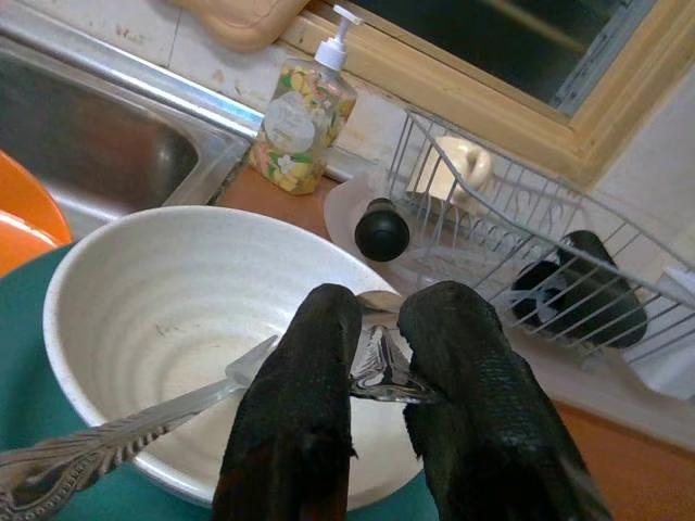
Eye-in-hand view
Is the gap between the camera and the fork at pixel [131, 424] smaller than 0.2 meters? yes
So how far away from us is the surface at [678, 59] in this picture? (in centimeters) Depth: 51.5 centimeters.
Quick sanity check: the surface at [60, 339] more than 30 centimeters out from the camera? no
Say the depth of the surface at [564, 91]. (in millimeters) Looks like 600 millimeters.
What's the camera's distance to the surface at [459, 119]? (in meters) Roughly 0.560 meters.
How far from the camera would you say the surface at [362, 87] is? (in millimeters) Somewhere near 541 millimeters.
